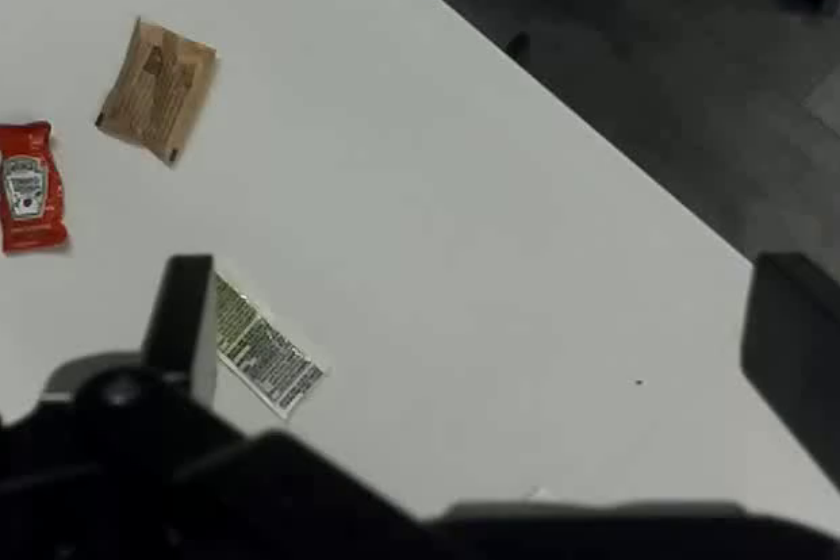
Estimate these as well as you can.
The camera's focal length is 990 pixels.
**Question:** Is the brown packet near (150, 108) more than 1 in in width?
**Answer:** yes

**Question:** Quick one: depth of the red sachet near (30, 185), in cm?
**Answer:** Estimated at 53.5 cm.

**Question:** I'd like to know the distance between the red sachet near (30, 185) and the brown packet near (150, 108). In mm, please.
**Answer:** Best guess: 81 mm.

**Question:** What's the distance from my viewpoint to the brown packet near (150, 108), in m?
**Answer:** Approximately 0.516 m.

